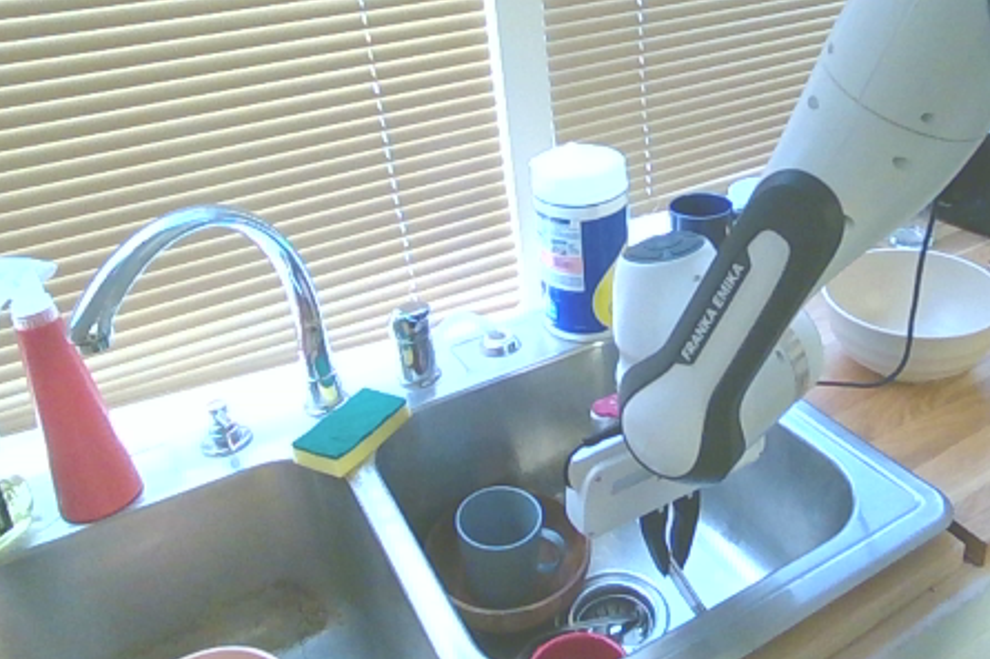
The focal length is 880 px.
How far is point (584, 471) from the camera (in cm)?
73.4
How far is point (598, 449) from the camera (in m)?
0.744
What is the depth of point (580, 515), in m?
0.741
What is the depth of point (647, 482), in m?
0.767
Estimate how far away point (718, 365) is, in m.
0.561
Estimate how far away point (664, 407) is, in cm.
58.8
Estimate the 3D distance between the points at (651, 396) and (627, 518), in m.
0.224
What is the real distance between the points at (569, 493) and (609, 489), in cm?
3.5
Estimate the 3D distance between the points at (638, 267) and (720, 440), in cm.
16.1
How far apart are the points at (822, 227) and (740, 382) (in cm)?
12.0
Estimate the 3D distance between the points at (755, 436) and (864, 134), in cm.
23.8
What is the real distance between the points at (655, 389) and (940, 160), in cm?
23.6
